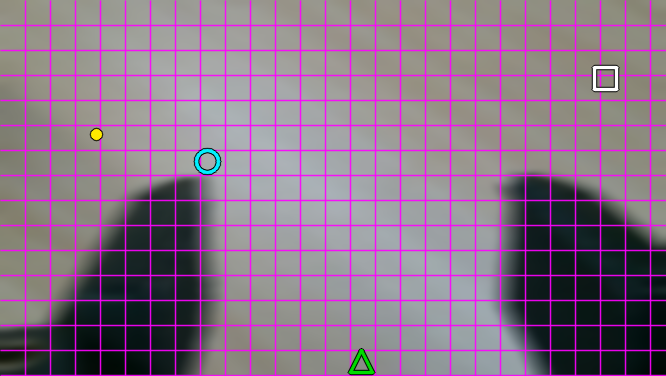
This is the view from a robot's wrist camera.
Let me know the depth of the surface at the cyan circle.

240 mm

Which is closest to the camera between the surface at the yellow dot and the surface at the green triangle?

The surface at the green triangle

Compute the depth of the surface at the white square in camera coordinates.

257 mm

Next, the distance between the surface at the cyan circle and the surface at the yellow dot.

45 mm

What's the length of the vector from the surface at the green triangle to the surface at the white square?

143 mm

